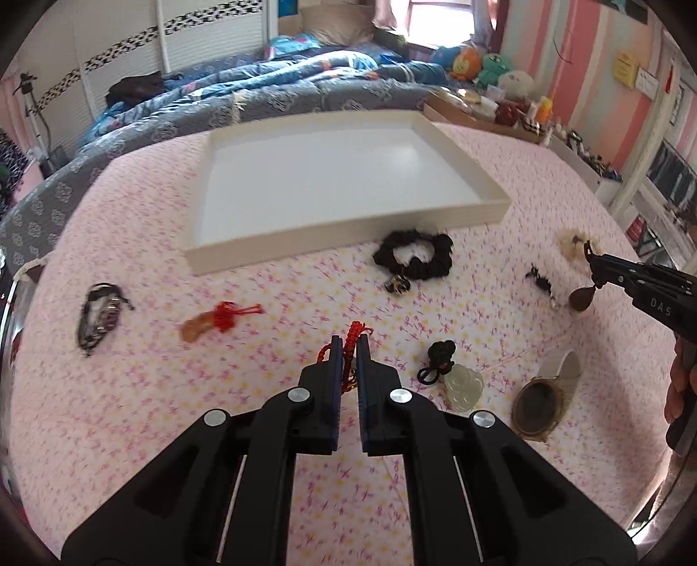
### Tell me the depth offset from the bed at (262, 348) to the spot at pixel (405, 136). Report lengths in centimeters.
20.0

